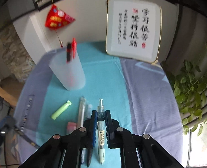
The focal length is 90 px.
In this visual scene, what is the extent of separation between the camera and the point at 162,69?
25.4cm

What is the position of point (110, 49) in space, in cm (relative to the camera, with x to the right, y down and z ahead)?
(2.6, -12.7, 30.0)

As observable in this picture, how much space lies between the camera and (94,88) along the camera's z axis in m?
0.23

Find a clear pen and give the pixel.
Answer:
(101, 129)

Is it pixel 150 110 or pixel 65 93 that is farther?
pixel 65 93

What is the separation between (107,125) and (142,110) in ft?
0.43

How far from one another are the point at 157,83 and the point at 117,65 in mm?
138

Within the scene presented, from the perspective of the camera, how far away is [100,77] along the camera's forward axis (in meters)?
0.25

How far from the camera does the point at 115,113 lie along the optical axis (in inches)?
7.32

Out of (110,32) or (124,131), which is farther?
(110,32)

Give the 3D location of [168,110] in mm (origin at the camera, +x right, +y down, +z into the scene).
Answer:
(170, 64, 170)

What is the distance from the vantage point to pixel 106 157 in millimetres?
127

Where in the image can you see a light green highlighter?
(61,109)

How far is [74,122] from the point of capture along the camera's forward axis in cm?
17.3

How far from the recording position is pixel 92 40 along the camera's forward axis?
59.2 cm

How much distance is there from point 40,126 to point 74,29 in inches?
24.23

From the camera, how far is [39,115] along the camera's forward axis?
0.630 feet

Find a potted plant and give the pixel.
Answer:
[192, 86]

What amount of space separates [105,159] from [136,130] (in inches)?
3.60

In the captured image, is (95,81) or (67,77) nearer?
(67,77)
